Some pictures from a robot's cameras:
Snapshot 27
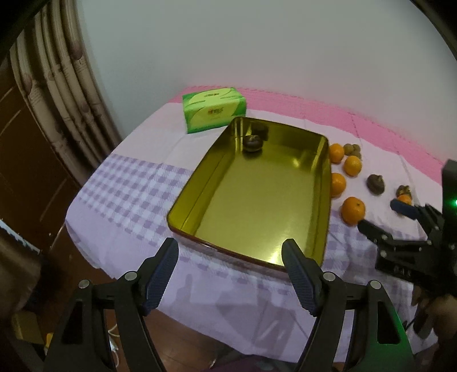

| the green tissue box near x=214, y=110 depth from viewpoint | 33.3 cm |
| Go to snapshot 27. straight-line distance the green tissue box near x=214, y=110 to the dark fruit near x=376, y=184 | 34.5 cm |
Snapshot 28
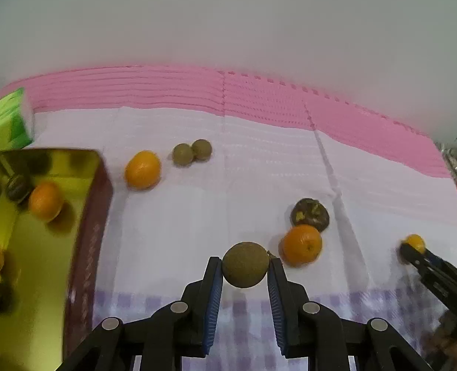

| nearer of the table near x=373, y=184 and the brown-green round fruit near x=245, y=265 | the brown-green round fruit |
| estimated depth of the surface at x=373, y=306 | 17.6 cm |
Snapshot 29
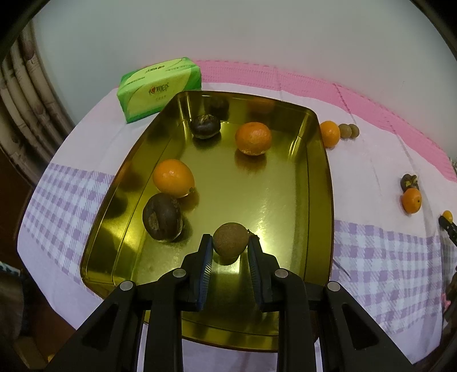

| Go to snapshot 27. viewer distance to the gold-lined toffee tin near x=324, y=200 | 20.4 cm |
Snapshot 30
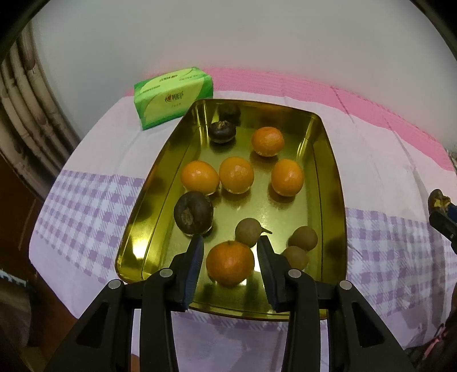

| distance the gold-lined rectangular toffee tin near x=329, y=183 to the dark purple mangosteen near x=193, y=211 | 14.0 cm |
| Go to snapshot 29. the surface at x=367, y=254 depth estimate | 14.0 cm |
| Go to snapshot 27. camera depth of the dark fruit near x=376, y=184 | 23.5 cm |
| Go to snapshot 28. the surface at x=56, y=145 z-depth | 24.3 cm |
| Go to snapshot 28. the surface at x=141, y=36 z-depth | 33.7 cm |
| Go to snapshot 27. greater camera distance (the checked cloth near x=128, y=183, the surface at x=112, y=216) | the checked cloth near x=128, y=183 |
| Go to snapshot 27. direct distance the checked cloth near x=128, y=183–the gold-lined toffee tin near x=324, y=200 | 32.4 cm |
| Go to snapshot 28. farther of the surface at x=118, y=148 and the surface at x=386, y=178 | the surface at x=386, y=178 |
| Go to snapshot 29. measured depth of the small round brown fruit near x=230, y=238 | 10.8 cm |
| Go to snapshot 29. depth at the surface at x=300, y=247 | 14.9 cm |
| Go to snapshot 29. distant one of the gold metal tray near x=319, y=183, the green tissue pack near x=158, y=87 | the green tissue pack |
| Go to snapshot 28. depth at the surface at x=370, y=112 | 44.6 cm |
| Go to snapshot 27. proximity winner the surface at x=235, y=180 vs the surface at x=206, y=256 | the surface at x=206, y=256 |
